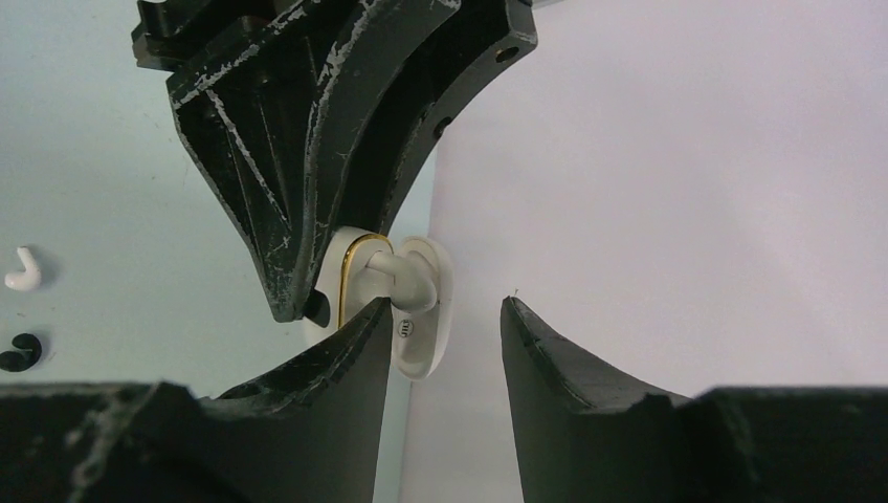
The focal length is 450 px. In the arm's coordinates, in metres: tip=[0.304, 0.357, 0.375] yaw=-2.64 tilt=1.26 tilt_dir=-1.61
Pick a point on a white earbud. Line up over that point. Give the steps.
White earbud: pixel (23, 280)
Spot straight below the gripper: (439, 305)
Error right in the image ≈ -0.014 m
Error up in the image ≈ 0.009 m
Image right, in the arm's axes = (cos(yaw), sin(yaw)) = (cos(-2.64), sin(-2.64)) = (-0.877, -0.481)
Image up, in the arm's axes = (-sin(yaw), cos(yaw)) = (0.481, -0.877)
Move = error right * image right + error up * image up = -0.014 * (-0.877, -0.481) + 0.009 * (0.481, -0.877) = (0.017, -0.001) m
New position = tip + move = (0.304, 0.357) + (0.017, -0.001) = (0.321, 0.356) m
Distance to move = sqrt(0.017^2 + (-0.001)^2) = 0.017 m
Lined up before moving (within 0.02 m)? 0.017 < 0.02, so yes
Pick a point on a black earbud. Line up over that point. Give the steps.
Black earbud: pixel (17, 361)
Spot straight below the gripper: (439, 305)
Error right in the image ≈ -0.015 m
Error up in the image ≈ -0.048 m
Image right, in the arm's axes = (cos(yaw), sin(yaw)) = (cos(-2.64), sin(-2.64)) = (-0.877, -0.481)
Image up, in the arm's axes = (-sin(yaw), cos(yaw)) = (0.481, -0.877)
Move = error right * image right + error up * image up = -0.015 * (-0.877, -0.481) + (-0.048) * (0.481, -0.877) = (-0.010, 0.049) m
New position = tip + move = (0.304, 0.357) + (-0.010, 0.049) = (0.294, 0.406) m
Distance to move = sqrt((-0.010)^2 + 0.049^2) = 0.050 m
Lined up before moving (within 0.02 m)? 0.050 >= 0.02, so no
